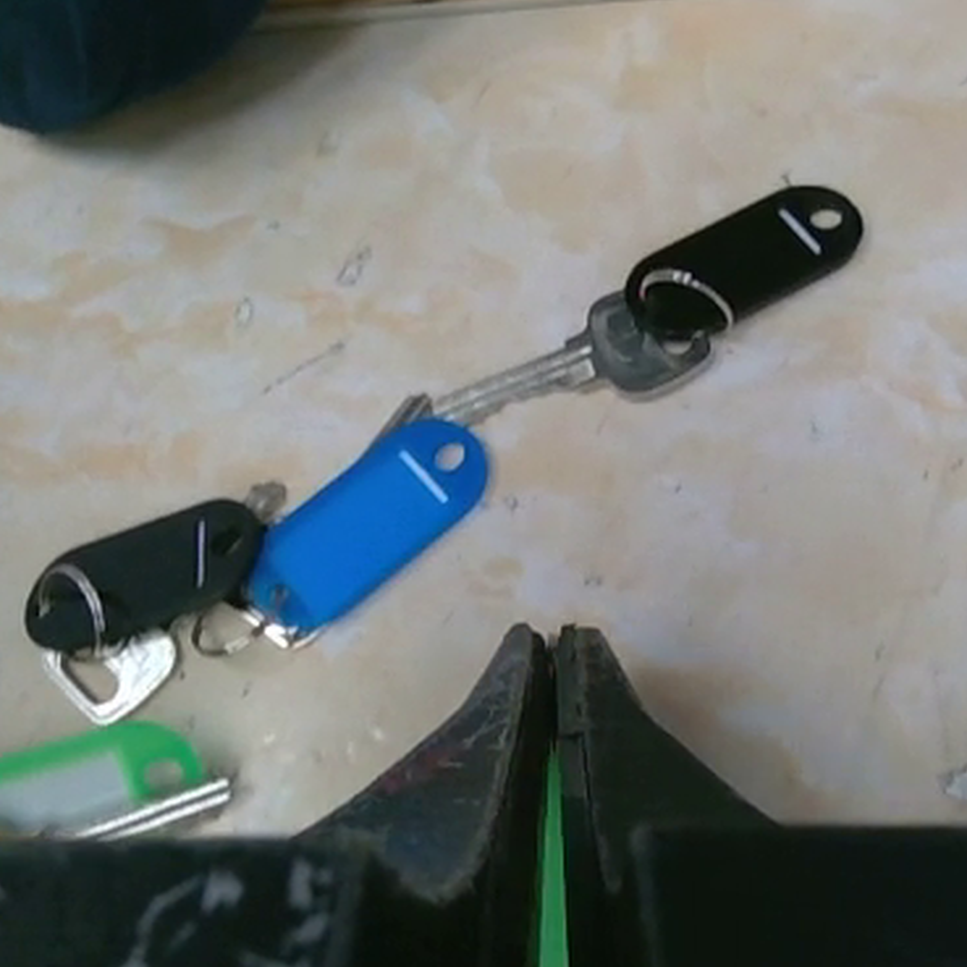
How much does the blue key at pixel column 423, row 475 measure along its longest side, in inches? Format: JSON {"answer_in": 1.9}
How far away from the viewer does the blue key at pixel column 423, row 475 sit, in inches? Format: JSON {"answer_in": 7.4}
